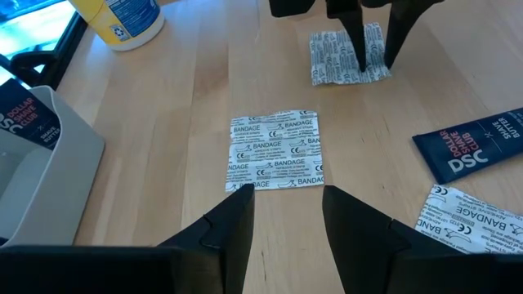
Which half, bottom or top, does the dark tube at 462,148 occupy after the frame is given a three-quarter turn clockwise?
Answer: Top.
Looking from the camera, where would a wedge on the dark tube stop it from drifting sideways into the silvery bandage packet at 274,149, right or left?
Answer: Left.
